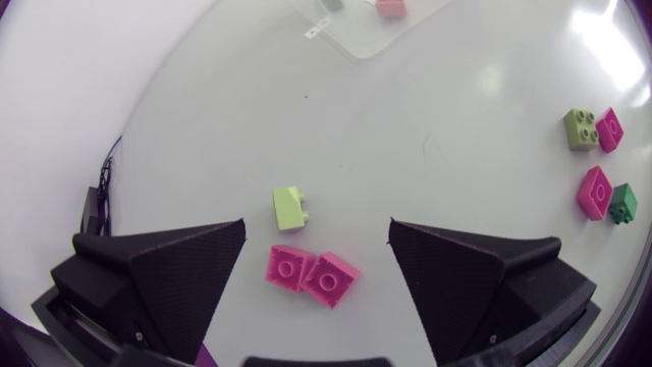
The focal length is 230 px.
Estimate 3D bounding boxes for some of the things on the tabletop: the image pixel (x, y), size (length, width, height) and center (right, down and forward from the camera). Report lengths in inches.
1. pink toy block: [331, 277]; [1.3, 1.2, 0.9]; [0.2, 2.8, 6.5] in

